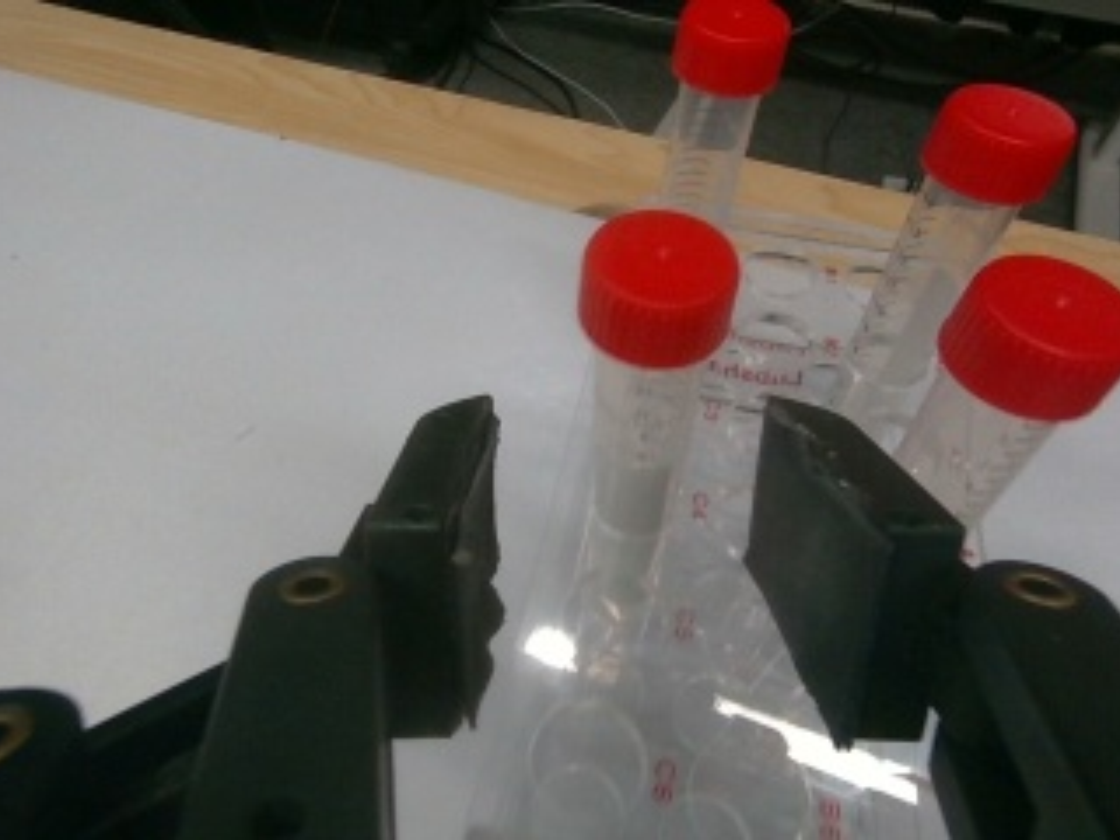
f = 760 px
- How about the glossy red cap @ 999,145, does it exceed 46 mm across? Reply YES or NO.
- NO.
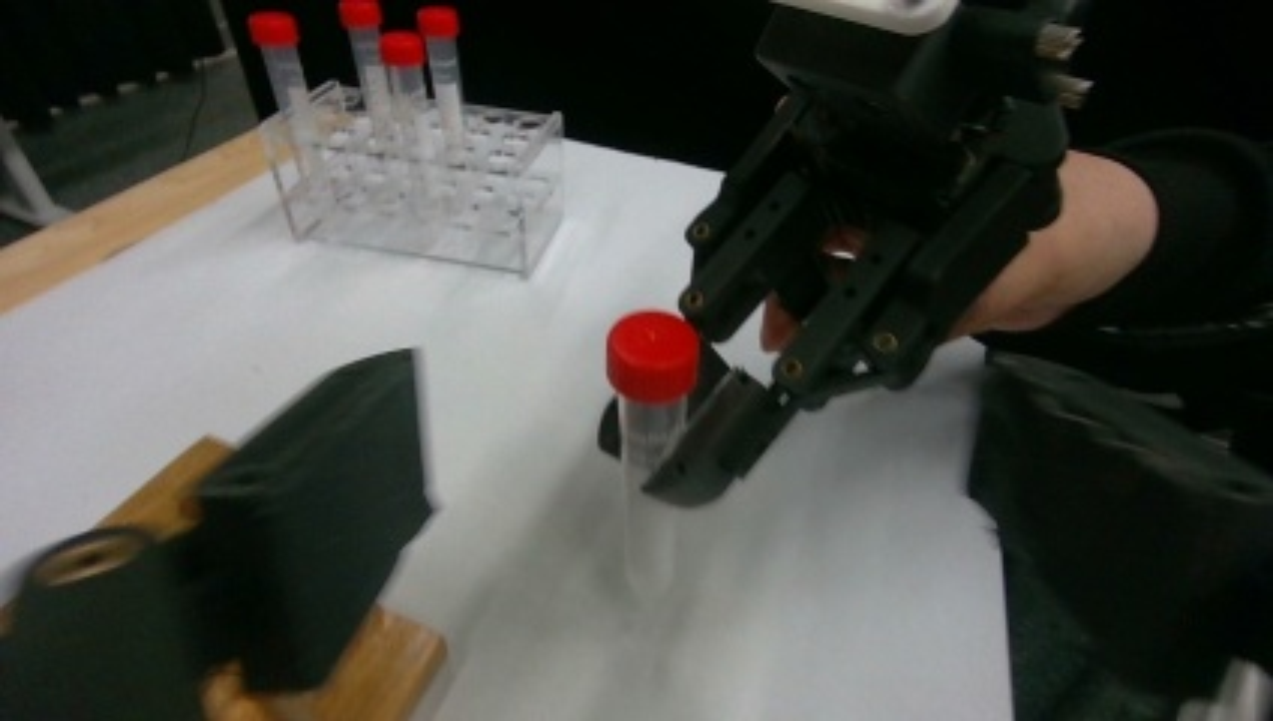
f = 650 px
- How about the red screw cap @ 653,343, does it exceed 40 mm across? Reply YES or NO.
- NO.
